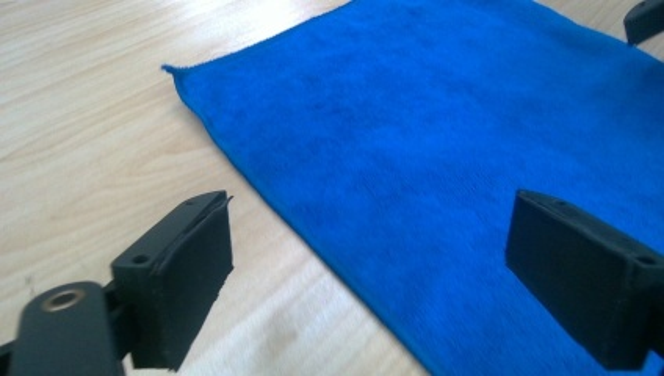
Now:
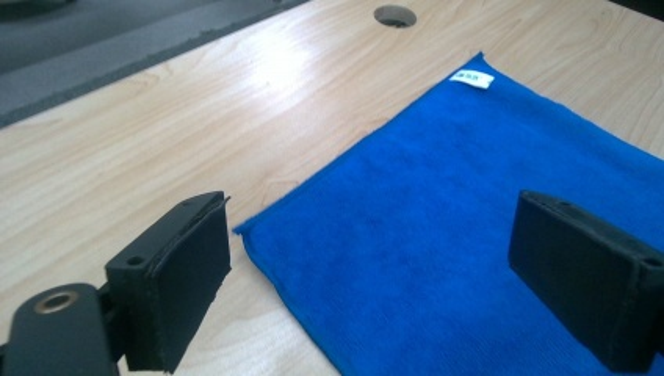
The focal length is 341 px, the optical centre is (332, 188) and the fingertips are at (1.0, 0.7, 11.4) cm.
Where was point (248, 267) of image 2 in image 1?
[173, 100]
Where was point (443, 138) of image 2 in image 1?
[395, 20]
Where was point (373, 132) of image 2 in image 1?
[323, 14]
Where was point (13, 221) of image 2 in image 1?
out of view
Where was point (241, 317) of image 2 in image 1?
[170, 151]
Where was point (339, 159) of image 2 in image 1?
[287, 31]
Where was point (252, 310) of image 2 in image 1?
[181, 147]
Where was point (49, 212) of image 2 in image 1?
out of view
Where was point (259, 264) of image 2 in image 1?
[189, 104]
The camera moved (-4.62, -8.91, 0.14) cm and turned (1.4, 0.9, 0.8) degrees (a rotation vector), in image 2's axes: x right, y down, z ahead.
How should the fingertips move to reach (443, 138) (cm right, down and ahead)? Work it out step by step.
Same point in image 1: (395, 20)
Lens distortion: small
With the camera's turn undone = (395, 20) rotated by (-1.4, -0.9, -0.8) degrees = (387, 30)
Shift in y = 30 - 138 = -108 px
Pixels from centre = 30 - 188 = -158 px
Depth = (focal length * move down - pixels from centre * move ahead) / shift = (341 * (-8.91) - (-158) * 0.14) / (-108) = (-3038.31 - (-22.12)) / (-108) = -3016.19 / (-108) = 27.9 cm
Right of the camera = (x - centre x) * depth / focal length = (443 - 332) * 27.9 / 341 = 9.1 cm
Down from the camera = (y - centre y) * depth / focal length = (138 - 188) * 27.9 / 341 = -4.1 cm
Offset = (right, down, depth) - fingertips = (9.1, -4.1, 27.9) - (1.0, 0.7, 11.4) = (8.1, -4.8, 16.5) cm
Would closing now pinch that exact spot? no
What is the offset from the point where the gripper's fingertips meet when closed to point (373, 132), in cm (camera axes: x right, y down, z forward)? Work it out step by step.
Same point in image 1: (323, 14)
Lens distortion: small
With the camera's turn undone = (323, 14) rotated by (-1.4, -0.9, -0.8) degrees = (315, 24)
Shift in y = 24 - 132 = -108 px
Pixels from centre = 24 - 188 = -164 px
Depth = (focal length * move down - pixels from centre * move ahead) / shift = (341 * (-8.91) - (-164) * 0.14) / (-108) = (-3038.31 - (-22.96)) / (-108) = -3015.35 / (-108) = 27.9 cm
Right of the camera = (x - centre x) * depth / focal length = (373 - 332) * 27.9 / 341 = 3.4 cm
Down from the camera = (y - centre y) * depth / focal length = (132 - 188) * 27.9 / 341 = -4.6 cm
Offset = (right, down, depth) - fingertips = (3.4, -4.6, 27.9) - (1.0, 0.7, 11.4) = (2.4, -5.3, 16.5) cm
Would closing now pinch that exact spot? no
